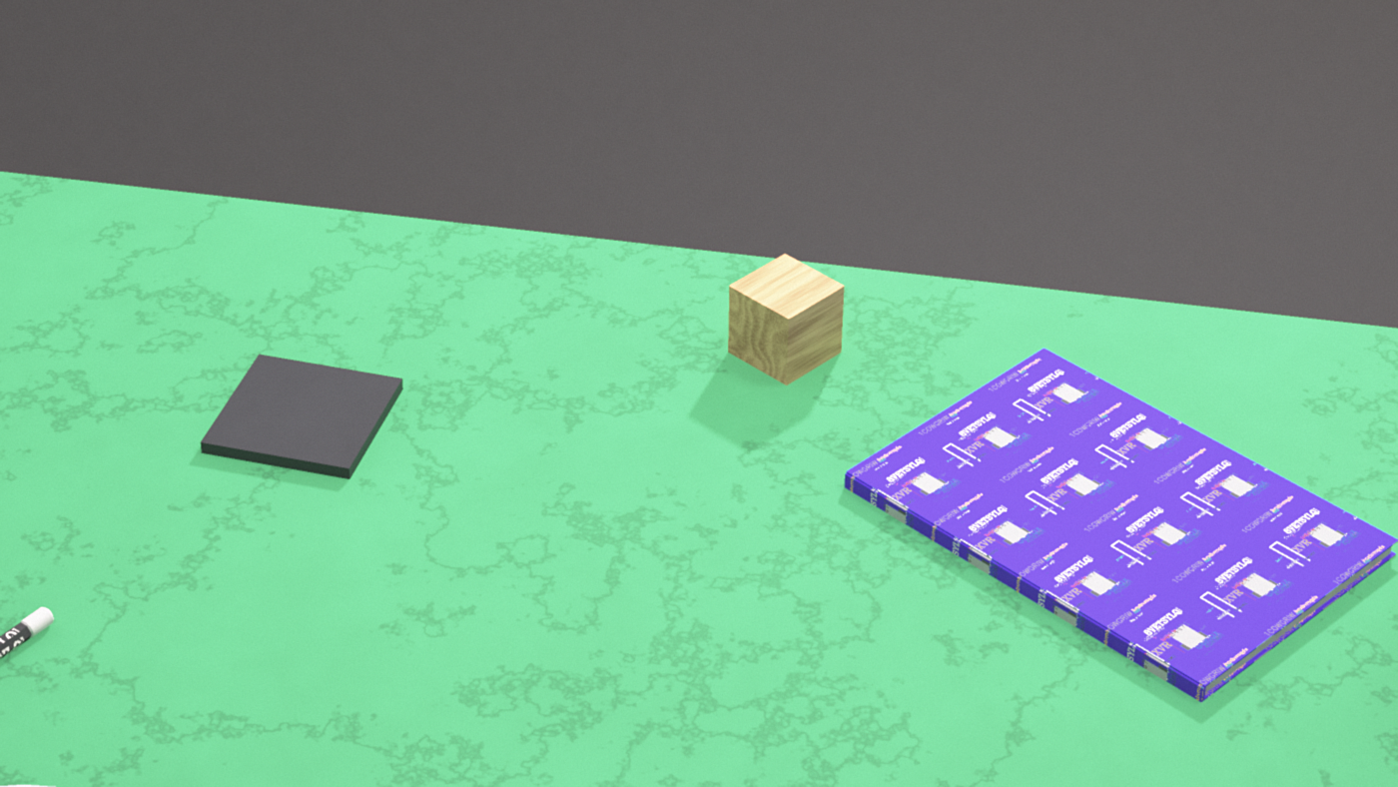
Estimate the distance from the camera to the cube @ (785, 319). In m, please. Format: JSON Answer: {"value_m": 1.54}
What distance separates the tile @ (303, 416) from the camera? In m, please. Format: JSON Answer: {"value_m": 1.52}
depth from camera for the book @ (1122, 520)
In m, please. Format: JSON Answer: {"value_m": 1.46}
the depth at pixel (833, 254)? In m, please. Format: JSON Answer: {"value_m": 2.82}
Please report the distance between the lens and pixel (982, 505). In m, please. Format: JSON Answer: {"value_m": 1.47}
